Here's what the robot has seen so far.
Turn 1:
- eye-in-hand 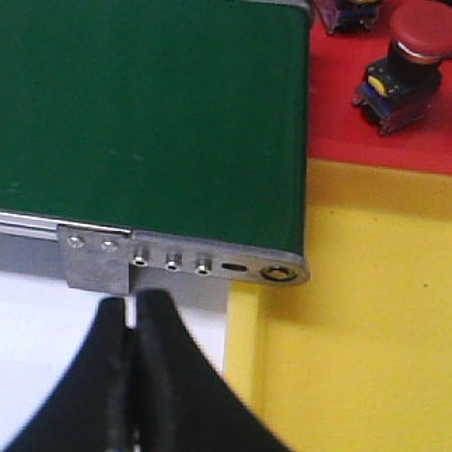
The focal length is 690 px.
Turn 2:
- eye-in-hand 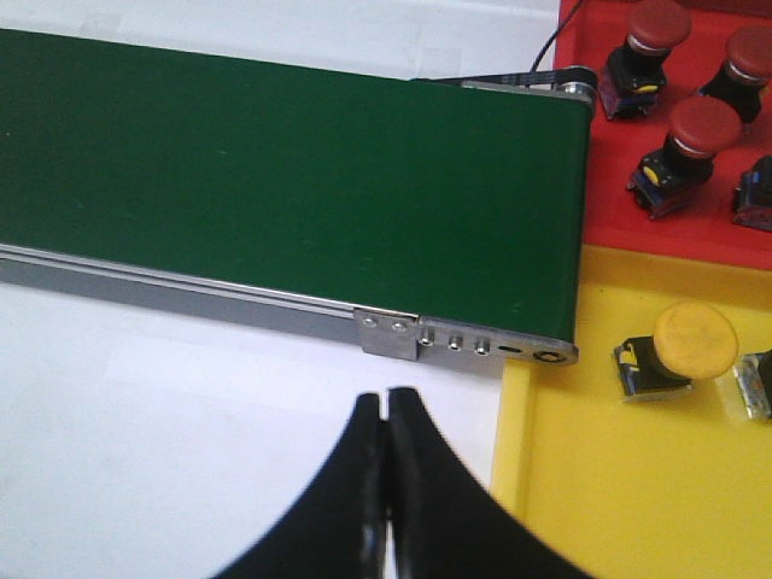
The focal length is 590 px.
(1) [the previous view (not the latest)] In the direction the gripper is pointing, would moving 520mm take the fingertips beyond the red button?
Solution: yep
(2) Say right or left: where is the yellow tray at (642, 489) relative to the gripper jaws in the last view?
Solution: right
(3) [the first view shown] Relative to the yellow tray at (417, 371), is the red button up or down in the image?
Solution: up
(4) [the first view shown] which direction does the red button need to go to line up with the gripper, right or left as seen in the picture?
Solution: left
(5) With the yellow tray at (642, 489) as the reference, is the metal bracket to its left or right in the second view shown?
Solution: left
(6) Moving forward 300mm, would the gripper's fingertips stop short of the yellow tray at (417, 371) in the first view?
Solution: nope
